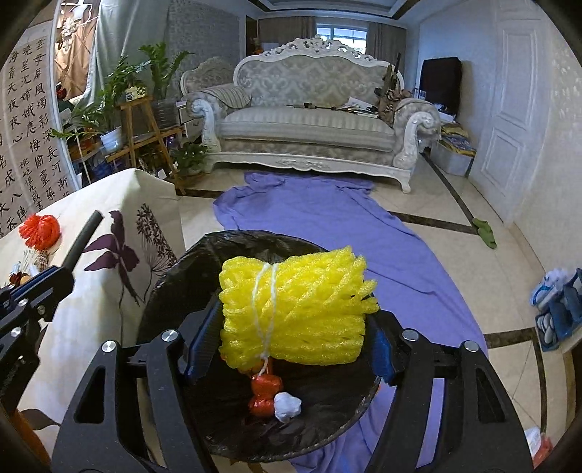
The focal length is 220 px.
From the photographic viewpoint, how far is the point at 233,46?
124.80 inches

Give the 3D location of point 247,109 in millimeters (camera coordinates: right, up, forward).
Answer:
(-352, 993, 1554)

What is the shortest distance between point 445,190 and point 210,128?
6.652ft

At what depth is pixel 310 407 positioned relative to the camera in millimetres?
217

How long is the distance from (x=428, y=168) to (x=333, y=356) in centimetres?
247.3

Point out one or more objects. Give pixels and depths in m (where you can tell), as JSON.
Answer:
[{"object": "black bag", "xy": [174, 269], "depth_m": 0.259}, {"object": "blue shoe rack", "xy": [560, 309]}, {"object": "white sofa", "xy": [309, 120], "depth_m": 1.359}, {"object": "green rag", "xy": [486, 231]}, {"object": "yellow foam net", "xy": [294, 305]}, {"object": "purple cloth", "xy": [327, 215], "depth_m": 1.267}]

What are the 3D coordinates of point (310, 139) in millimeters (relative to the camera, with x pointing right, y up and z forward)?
(128, 638, 1410)

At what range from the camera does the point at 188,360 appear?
6.4 centimetres

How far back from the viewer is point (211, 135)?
1.533 m

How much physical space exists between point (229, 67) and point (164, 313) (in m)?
4.322

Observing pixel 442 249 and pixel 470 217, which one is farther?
pixel 470 217

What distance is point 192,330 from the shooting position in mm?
77

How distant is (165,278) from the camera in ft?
0.816

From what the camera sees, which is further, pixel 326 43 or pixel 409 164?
pixel 326 43

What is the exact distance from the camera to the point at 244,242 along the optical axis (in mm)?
300

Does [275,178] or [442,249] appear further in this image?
[275,178]

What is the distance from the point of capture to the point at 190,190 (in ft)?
4.963

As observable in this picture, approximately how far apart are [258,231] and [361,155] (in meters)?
1.357
